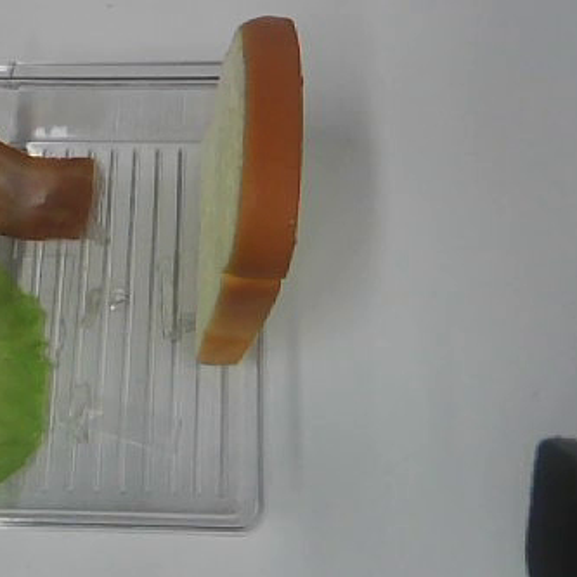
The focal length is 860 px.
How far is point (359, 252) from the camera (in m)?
0.391
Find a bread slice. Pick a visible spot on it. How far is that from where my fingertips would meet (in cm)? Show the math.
Where the fingertips would meet: pixel (188, 513), depth ≈ 12.0 cm
Bread slice: pixel (253, 136), depth ≈ 26.4 cm
Ahead = object depth - fingertip depth = 26.4 - 12.0 = 14.4 cm
Right of the fingertips ≈ 2.0 cm
Down from the fingertips ≈ -7.8 cm
Distance = sqrt(ahead^2 + right^2 + down^2) = sqrt(14.4^2 + 2.0^2 + (-7.8)^2) = 16.5 cm
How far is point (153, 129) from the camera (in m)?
0.416
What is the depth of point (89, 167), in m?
0.406
